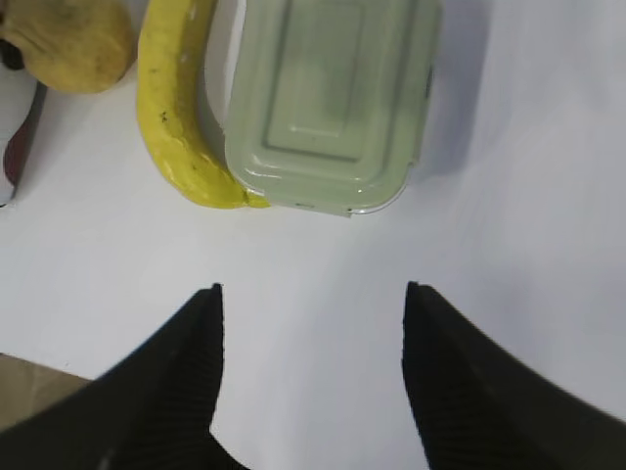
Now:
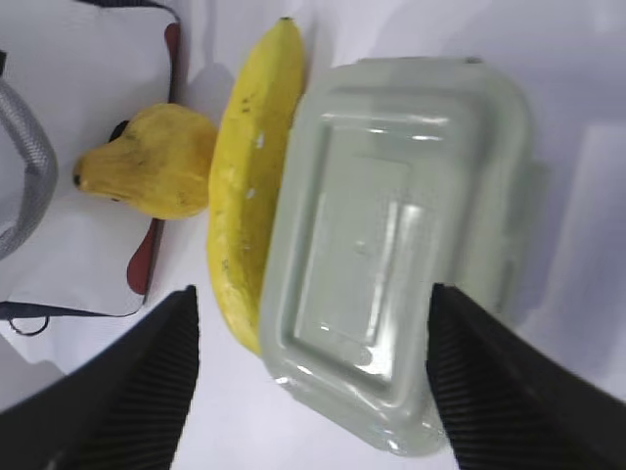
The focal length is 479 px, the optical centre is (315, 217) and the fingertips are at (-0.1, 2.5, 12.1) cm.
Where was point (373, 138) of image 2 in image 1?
out of view
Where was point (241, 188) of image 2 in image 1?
[176, 51]
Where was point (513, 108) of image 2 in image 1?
out of view
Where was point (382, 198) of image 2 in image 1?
[345, 31]
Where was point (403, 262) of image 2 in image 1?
[364, 69]
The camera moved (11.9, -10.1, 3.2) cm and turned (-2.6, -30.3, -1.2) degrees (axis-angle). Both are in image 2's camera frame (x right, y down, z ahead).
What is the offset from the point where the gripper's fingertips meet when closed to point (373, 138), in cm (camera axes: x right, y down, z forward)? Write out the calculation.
Same point in image 1: out of view, so can't triangulate
Depth ≈ 17.8 cm
Right of the camera = (x − centre x) × depth ÷ focal length = (373 − 315) × 17.8 ÷ 479 = 2.2 cm
Down from the camera = (y − centre y) × depth ÷ focal length = (138 − 217) × 17.8 ÷ 479 = -2.9 cm
Offset = (right, down, depth) − fingertips = (2.2, -2.9, 17.8) − (-0.1, 2.5, 12.1) = (2.3, -5.4, 5.7) cm
Between the fingers? no
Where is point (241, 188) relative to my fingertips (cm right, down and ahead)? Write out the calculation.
Same point in image 1: (176, 51)
Lens distortion: small
With the camera's turn undone = (176, 51) rotated by (2.6, 30.3, 1.2) degrees = (439, 27)
Disparity in x = 439 − 241 = 198 px
Pixels from centre = 439 − 315 = 124 px
Depth = (focal length × move right − pixels from centre × move ahead) ÷ disparity = (479 × 11.9 − 124 × 3.2) ÷ 198 = (5700.1 − 396.8) ÷ 198 = 5303.3 ÷ 198 = 26.8 cm
Right of the camera = (x − centre x) × depth ÷ focal length = (241 − 315) × 26.8 ÷ 479 = -4.1 cm
Down from the camera = (y − centre y) × depth ÷ focal length = (188 − 217) × 26.8 ÷ 479 = -1.6 cm
Offset = (right, down, depth) − fingertips = (-4.1, -1.6, 26.8) − (-0.1, 2.5, 12.1) = (-4.0, -4.1, 14.7) cm
Between the fingers? no
